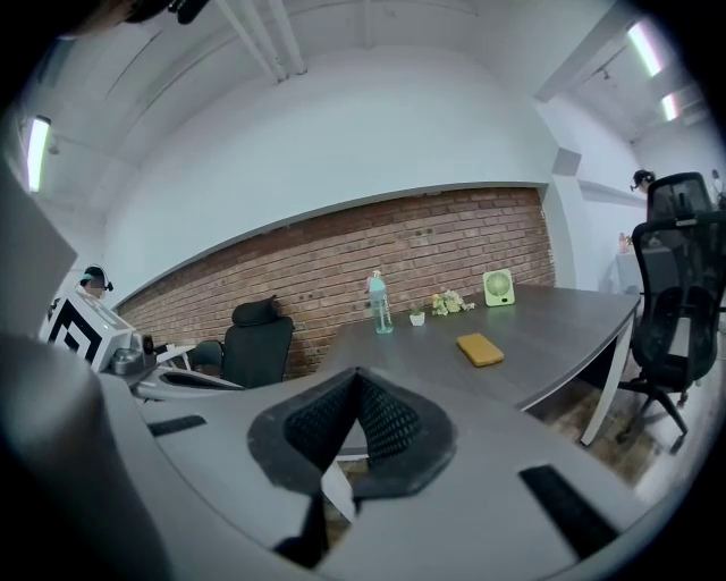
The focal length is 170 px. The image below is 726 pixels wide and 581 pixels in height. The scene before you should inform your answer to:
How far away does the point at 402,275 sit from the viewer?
1002mm

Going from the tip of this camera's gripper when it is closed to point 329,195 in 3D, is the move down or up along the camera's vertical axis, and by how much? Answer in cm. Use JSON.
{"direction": "up", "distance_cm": 54.2}

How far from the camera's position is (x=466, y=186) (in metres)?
0.866

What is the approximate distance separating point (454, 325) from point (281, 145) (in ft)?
4.488

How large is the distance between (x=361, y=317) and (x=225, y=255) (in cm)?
108.1

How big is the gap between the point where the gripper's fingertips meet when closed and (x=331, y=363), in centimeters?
49.7

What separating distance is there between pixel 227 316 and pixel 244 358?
1.541ft

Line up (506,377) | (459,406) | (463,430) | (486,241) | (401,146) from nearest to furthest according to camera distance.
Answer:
(463,430) → (459,406) → (506,377) → (401,146) → (486,241)

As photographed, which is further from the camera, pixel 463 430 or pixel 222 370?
pixel 222 370

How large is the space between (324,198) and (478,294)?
1.070m

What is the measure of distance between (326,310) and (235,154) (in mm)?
1264

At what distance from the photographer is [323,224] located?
1010 mm

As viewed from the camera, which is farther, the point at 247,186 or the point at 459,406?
the point at 247,186

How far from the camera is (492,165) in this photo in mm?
798

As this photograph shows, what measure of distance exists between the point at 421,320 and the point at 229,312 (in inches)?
50.80

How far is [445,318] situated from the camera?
0.721 m

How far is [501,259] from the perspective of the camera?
958mm

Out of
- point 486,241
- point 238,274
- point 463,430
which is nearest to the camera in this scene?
point 463,430

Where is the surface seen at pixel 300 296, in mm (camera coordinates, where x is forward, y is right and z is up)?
(1044, -383, -70)

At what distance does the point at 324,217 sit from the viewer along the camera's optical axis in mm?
1008

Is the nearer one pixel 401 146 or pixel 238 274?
pixel 401 146

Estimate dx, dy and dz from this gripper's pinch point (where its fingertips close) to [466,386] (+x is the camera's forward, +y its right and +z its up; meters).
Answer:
(0.184, 0.225, -0.155)

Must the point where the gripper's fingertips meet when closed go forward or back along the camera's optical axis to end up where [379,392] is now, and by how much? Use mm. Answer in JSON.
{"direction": "back", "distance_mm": 20}

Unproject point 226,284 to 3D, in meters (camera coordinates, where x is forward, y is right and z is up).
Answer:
(1.072, -0.988, 0.010)

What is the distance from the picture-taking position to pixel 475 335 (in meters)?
0.455

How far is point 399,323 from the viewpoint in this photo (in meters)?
0.805

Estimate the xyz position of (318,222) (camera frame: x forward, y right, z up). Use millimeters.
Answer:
(1012, -264, 390)
